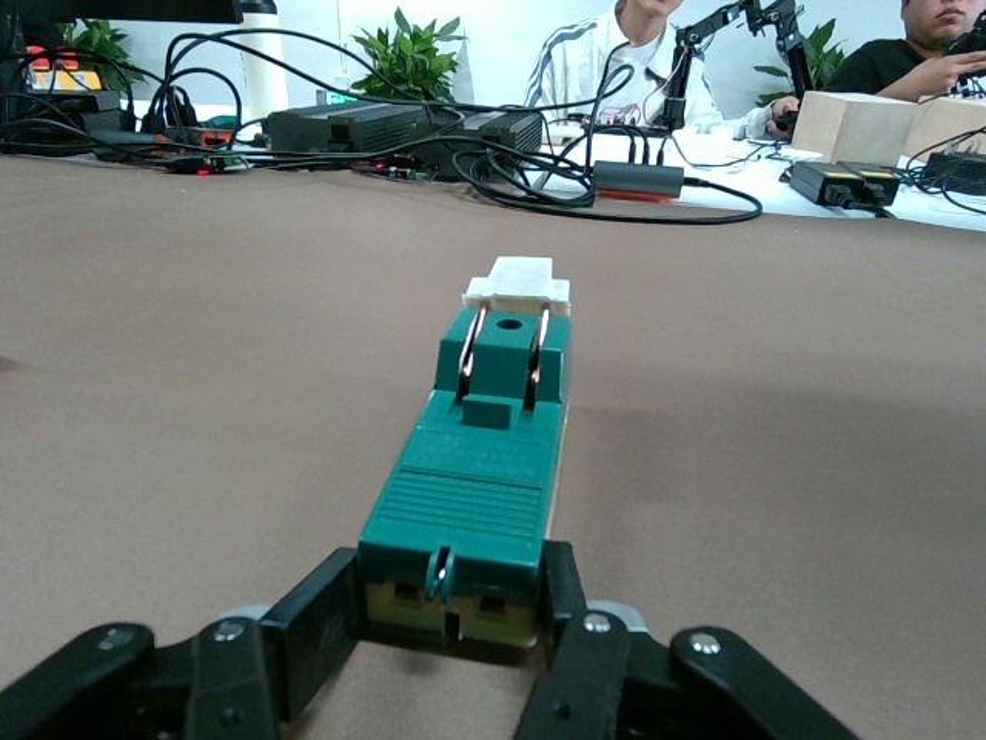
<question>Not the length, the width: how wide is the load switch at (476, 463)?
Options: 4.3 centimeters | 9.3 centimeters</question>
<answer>4.3 centimeters</answer>
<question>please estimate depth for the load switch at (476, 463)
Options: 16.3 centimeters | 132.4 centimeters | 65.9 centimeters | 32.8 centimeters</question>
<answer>16.3 centimeters</answer>
